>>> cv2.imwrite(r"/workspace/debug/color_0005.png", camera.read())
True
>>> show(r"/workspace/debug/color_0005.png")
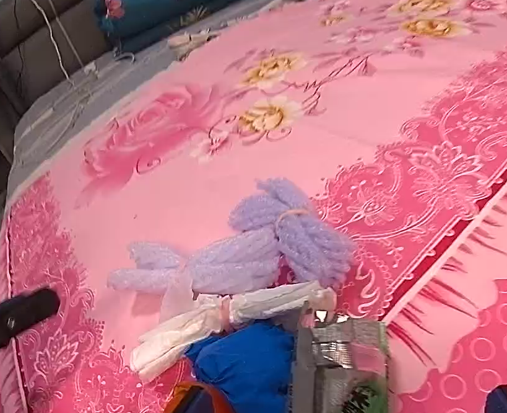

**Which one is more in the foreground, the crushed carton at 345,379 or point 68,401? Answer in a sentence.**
Between the crushed carton at 345,379 and point 68,401, the lens is nearest to the crushed carton at 345,379.

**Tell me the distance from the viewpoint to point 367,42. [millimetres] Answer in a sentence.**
Along the camera's viewing axis, point 367,42 is 555 millimetres out.

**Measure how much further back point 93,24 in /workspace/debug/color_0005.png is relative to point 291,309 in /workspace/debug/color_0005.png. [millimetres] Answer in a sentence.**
The camera's distance to point 93,24 in /workspace/debug/color_0005.png is greater than its distance to point 291,309 in /workspace/debug/color_0005.png by 1378 millimetres.

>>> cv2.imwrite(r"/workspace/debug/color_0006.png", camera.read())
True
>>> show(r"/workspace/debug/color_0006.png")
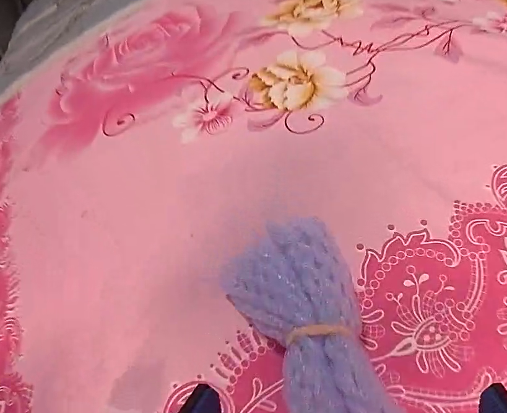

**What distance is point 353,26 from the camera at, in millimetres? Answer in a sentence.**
The camera sees point 353,26 at a depth of 359 millimetres.

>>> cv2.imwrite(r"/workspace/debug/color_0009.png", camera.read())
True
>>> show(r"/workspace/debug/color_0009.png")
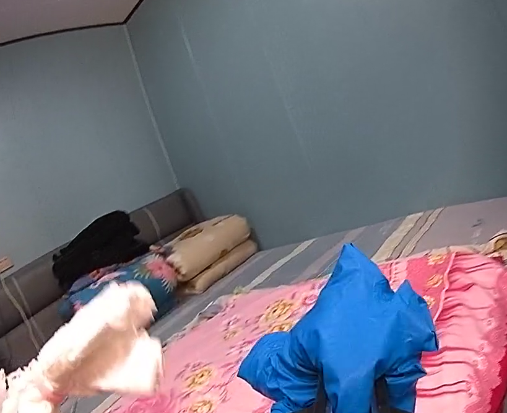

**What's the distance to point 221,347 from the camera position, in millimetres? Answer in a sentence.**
Relative to the camera, point 221,347 sits at a depth of 1141 millimetres.

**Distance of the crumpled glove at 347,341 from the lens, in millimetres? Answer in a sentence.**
Relative to the camera, the crumpled glove at 347,341 sits at a depth of 102 millimetres.

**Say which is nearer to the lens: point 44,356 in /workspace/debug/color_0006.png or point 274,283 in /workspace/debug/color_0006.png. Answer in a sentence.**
Looking at point 44,356 in /workspace/debug/color_0006.png and point 274,283 in /workspace/debug/color_0006.png, what sits nearer the lens is point 274,283 in /workspace/debug/color_0006.png.

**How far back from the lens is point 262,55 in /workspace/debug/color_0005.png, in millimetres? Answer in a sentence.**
Relative to the camera, point 262,55 in /workspace/debug/color_0005.png sits at a depth of 673 millimetres.

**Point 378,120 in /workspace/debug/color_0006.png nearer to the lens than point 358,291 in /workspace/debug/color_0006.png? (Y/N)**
N

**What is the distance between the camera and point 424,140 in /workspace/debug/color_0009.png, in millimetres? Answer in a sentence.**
The distance between the lens and point 424,140 in /workspace/debug/color_0009.png is 1599 millimetres.

